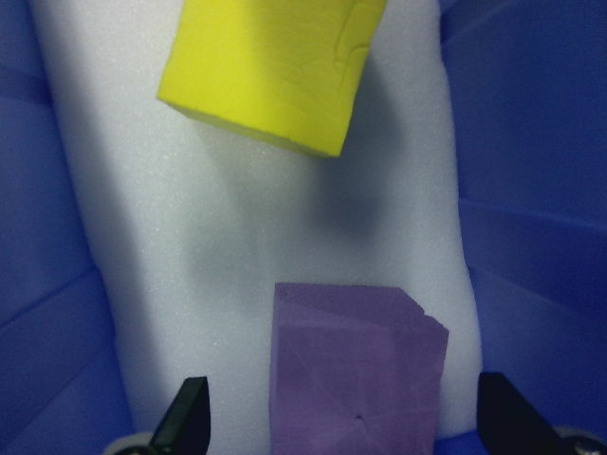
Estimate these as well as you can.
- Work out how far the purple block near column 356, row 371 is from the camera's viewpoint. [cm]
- Around 15.1cm
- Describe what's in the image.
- A yellow block and a purple block sit on a white surface between blue side walls, with dark gripper fingertips visible at the bottom edge.
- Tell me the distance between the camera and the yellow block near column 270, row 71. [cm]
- Around 13.3cm
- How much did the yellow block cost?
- The photo can't tell me its price.
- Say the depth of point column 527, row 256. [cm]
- Around 16.0cm
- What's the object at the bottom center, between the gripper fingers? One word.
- Block
